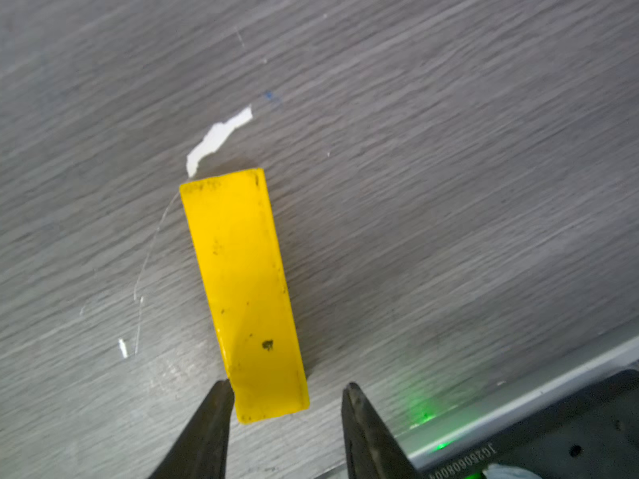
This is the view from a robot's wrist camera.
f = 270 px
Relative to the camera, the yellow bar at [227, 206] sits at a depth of 9.2 centimeters.
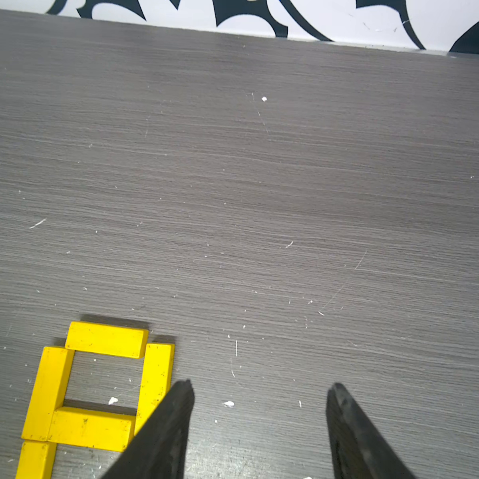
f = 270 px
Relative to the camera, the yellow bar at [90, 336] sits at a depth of 32.0 centimeters.
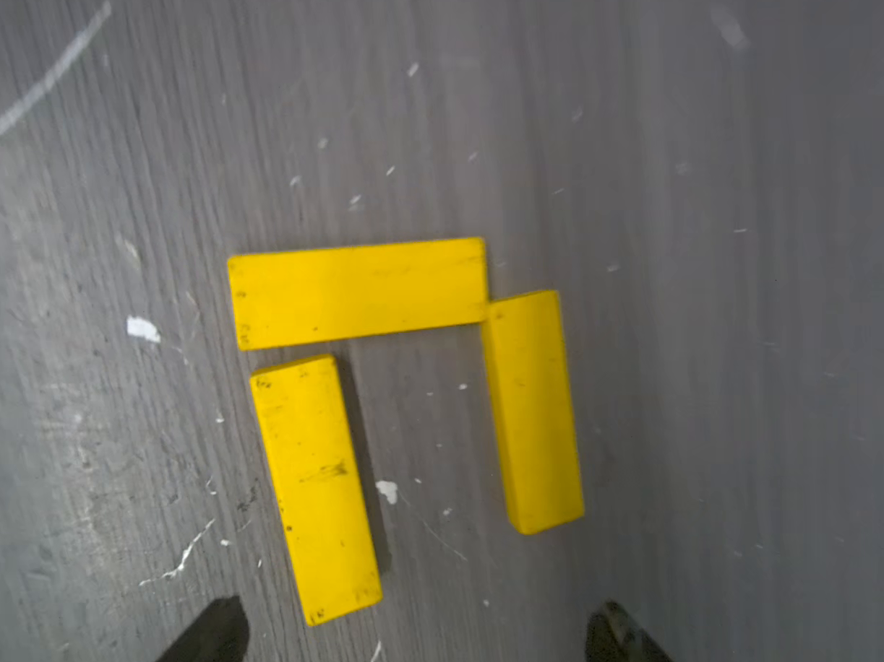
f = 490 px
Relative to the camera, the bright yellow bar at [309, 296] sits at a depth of 15.5 centimeters.
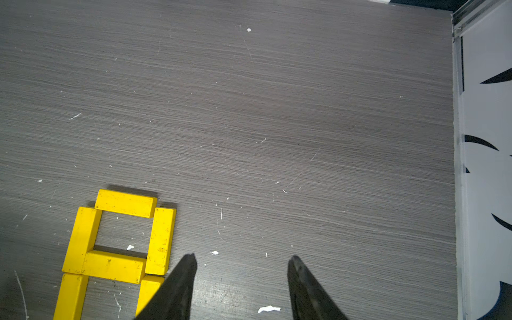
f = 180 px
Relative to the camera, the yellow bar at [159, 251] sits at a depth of 27.5 centimeters.
